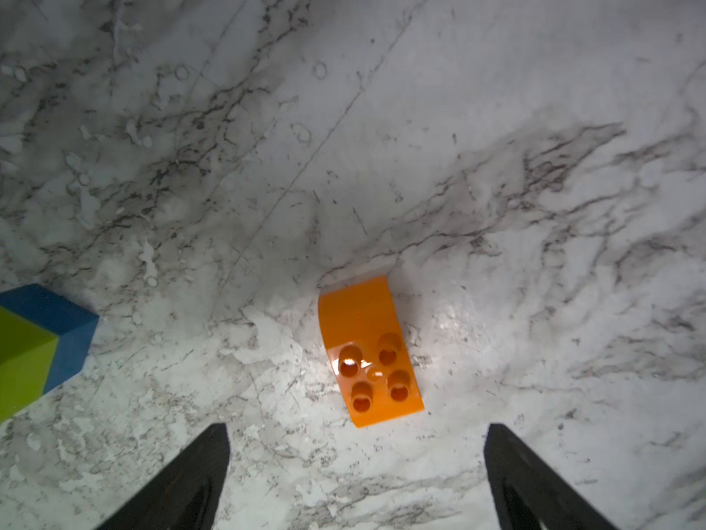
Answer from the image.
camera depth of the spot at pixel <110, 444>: 15cm
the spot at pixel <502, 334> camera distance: 13cm
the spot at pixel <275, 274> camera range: 13cm
